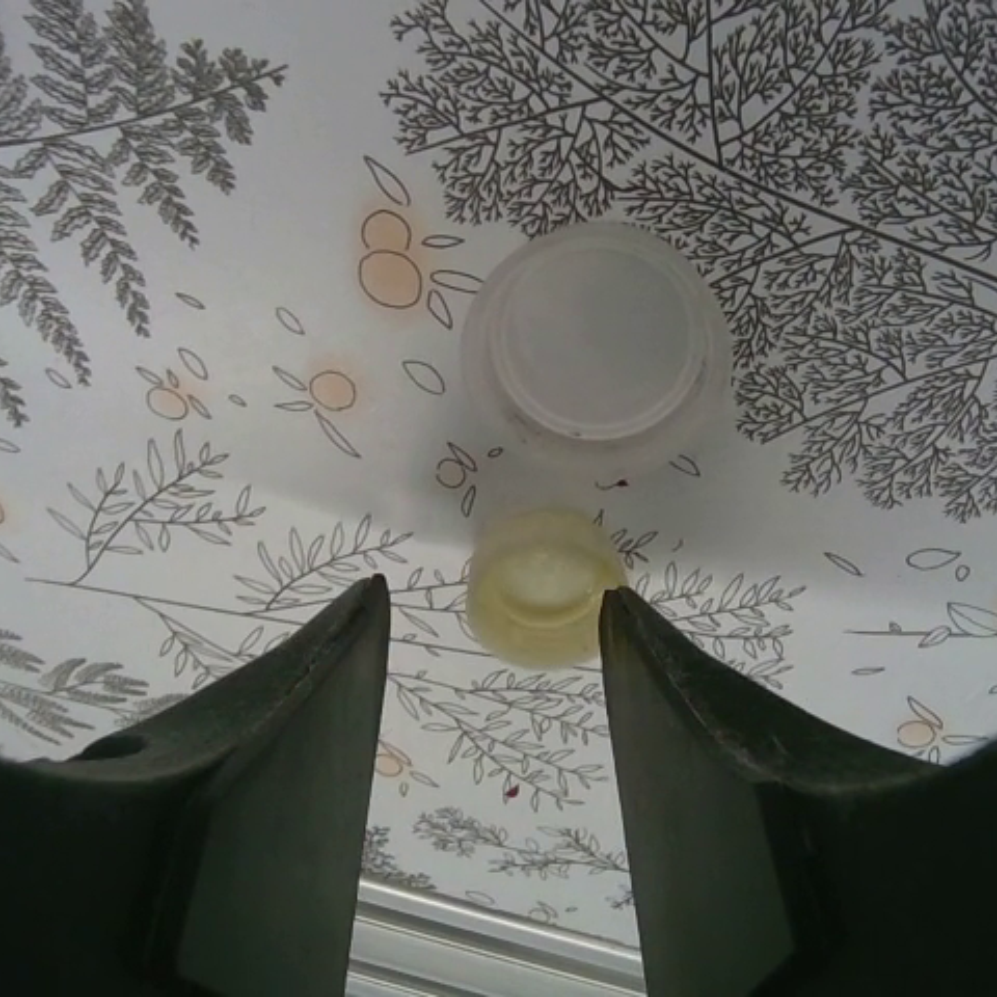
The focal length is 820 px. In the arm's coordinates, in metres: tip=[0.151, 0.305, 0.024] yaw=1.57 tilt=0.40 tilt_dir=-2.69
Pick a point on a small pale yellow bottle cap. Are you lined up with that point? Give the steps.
Small pale yellow bottle cap: at (543, 566)
Where the gripper would land: (503, 568)
Gap right in the picture: about 0.007 m
Gap up in the picture: about 0.001 m
Picture right, in the arm's axes = (cos(yaw), sin(yaw)) = (cos(1.57), sin(1.57)) = (0.001, 1.000)
Picture up, in the arm's axes = (-sin(yaw), cos(yaw)) = (-1.000, 0.001)
Move = gap right * picture right + gap up * picture up = 0.007 * (0.001, 1.000) + 0.001 * (-1.000, 0.001) = (-0.001, 0.007) m
New position = tip + move = (0.151, 0.305) + (-0.001, 0.007) = (0.150, 0.312) m
Distance to move = sqrt((-0.001)^2 + 0.007^2) = 0.007 m
Lined up (within 0.02 m)? 0.007 < 0.02, so yes
